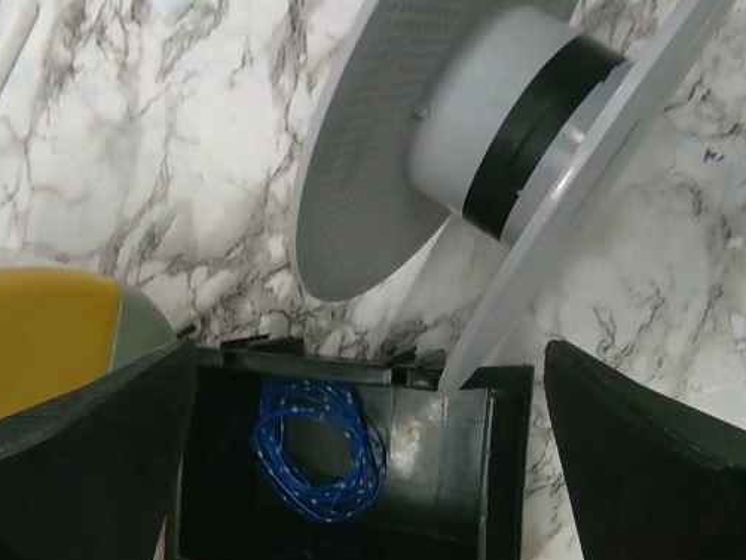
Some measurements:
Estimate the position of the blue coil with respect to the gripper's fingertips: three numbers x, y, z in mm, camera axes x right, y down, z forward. (-35, 55, 199)
